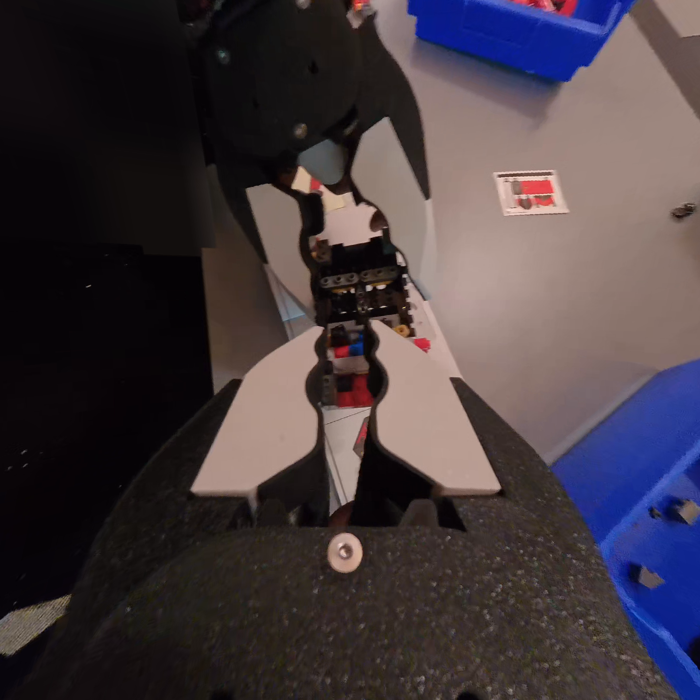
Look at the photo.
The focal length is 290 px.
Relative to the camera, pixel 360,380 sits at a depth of 15.0 centimetres.
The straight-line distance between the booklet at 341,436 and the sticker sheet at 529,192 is 30.6 centimetres.
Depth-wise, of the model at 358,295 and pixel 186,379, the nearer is the model at 358,295.
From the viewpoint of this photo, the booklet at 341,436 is 23.1 centimetres away.
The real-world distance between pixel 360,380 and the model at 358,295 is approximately 5.2 centimetres.
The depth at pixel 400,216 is 15.1 centimetres.
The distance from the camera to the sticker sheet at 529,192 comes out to 30.1 centimetres.
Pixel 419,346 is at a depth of 15.4 centimetres.
